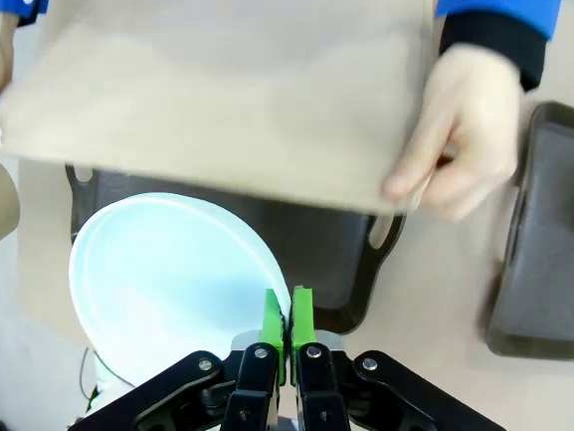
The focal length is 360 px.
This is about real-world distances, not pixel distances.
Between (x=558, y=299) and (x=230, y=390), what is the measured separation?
0.43 metres

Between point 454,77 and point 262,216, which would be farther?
point 262,216

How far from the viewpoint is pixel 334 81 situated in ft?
0.98

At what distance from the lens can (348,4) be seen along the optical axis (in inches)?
12.30

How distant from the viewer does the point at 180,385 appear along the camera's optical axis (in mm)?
89

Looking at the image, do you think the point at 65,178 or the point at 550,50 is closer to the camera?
the point at 550,50

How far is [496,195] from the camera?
35.1 cm

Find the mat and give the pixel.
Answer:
(220,80)

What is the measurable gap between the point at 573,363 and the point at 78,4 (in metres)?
0.89

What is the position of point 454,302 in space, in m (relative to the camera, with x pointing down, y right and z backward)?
(0.098, 0.190, -0.374)

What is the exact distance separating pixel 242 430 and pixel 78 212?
1.497 ft

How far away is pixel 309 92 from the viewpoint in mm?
296

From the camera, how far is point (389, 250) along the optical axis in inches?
13.81

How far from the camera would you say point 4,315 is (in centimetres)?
178.8

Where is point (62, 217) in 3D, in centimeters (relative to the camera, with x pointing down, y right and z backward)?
(0.3, -33.4, -46.6)

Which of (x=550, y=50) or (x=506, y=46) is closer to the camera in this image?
(x=506, y=46)

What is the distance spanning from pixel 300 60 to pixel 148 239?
226 mm

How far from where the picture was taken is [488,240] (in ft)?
1.18
